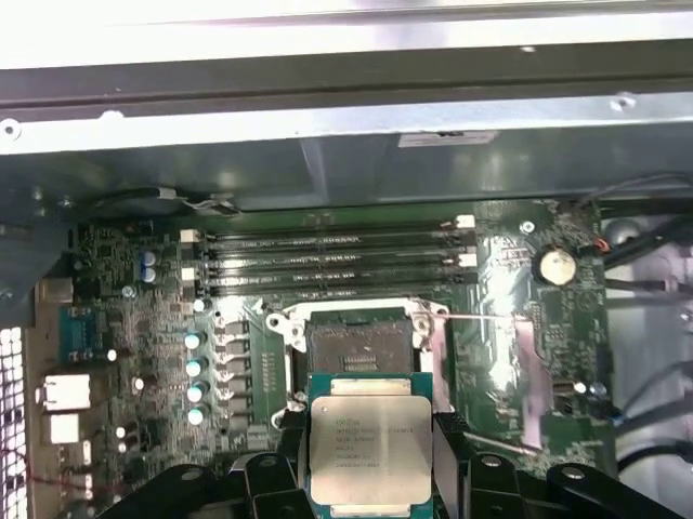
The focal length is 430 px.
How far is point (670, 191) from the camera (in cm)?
24.9
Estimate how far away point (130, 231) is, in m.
0.246
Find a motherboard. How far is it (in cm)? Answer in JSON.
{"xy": [200, 321], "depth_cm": 24.4}
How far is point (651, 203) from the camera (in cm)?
26.2
